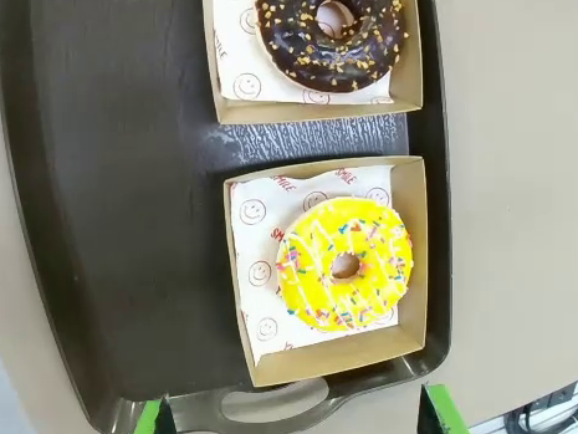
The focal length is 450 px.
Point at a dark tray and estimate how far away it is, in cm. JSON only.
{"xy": [121, 151], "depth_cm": 27.0}
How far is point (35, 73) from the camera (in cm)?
23.8
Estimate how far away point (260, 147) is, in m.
0.291
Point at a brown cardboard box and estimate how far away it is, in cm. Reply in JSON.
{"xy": [405, 80], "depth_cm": 27.3}
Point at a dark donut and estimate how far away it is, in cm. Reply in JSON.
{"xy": [344, 64], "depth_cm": 24.7}
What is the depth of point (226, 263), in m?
0.309
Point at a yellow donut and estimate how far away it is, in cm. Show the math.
Location: (333, 301)
Opposite edges: (276, 264), (412, 264)
Apparent size = 412 - 276 = 136 px
Actual size: about 9.2 cm
Distance from the camera = focal length * actual size / apparent size = 450 * 9.2 / 136 = 30.4 cm
